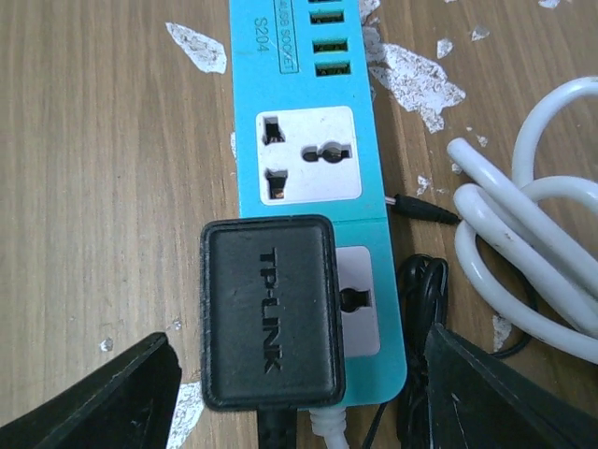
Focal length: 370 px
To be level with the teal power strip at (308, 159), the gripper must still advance 5.1 cm.
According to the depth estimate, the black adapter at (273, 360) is 6.5 cm from the camera.
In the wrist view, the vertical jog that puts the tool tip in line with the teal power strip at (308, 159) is 3.7 cm up.
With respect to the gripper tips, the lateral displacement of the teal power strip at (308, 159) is 0.2 cm right.
